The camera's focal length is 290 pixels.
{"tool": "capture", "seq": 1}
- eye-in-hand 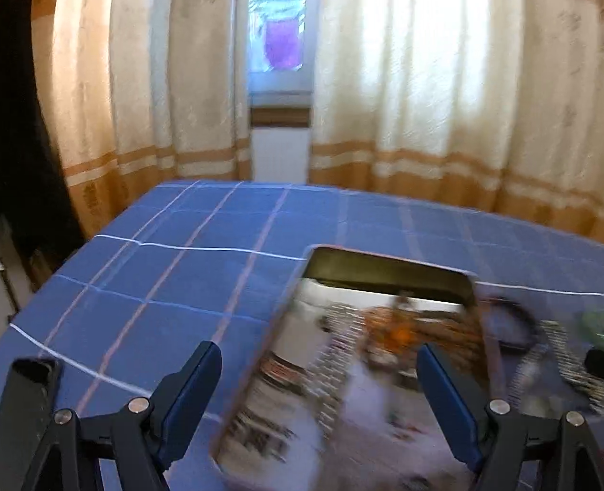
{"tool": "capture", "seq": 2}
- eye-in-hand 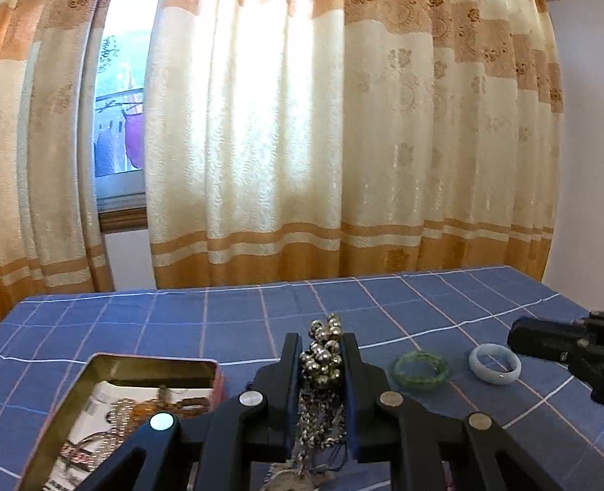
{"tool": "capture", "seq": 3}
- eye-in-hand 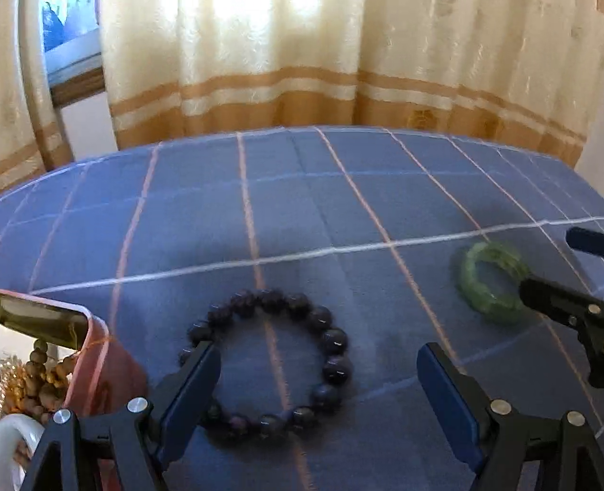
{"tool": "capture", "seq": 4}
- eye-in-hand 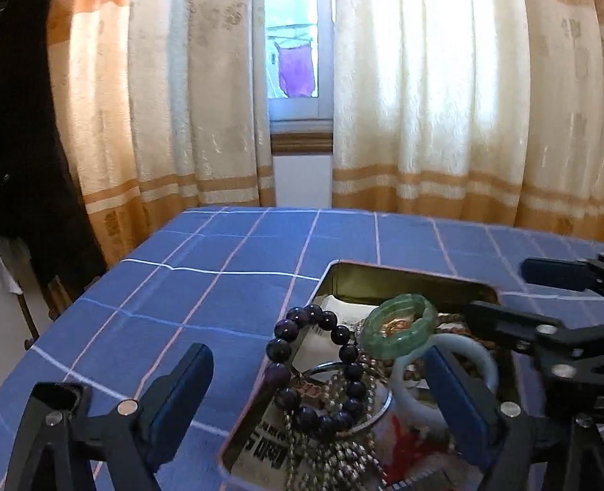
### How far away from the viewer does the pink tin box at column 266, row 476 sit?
Somewhere near 123 mm.

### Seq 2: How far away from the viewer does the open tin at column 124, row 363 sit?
I'd say 247 mm.

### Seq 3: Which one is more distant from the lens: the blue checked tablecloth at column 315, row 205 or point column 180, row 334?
The blue checked tablecloth at column 315, row 205 is further away.

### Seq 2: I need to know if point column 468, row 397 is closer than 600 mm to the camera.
Yes.

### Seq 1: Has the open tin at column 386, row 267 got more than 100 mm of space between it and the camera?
Yes.

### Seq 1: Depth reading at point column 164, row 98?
Point column 164, row 98 sits about 638 mm away.

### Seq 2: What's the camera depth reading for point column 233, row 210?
Point column 233, row 210 sits about 769 mm away.

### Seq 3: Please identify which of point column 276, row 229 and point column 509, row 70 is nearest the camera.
Point column 276, row 229, it seems.

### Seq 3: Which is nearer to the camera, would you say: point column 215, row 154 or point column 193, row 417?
Point column 193, row 417.

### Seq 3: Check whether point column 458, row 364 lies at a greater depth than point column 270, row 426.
Yes.

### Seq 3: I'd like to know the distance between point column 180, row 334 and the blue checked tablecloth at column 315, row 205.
134 mm

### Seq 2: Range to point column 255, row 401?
It's 74 mm away.

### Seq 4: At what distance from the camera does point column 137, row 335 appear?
Looks like 234 mm.

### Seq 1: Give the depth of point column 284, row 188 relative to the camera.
It's roughly 468 mm from the lens.

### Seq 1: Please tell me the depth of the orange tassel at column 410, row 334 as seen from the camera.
Approximately 203 mm.

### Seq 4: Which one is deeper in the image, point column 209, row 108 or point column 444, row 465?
Probably point column 209, row 108.

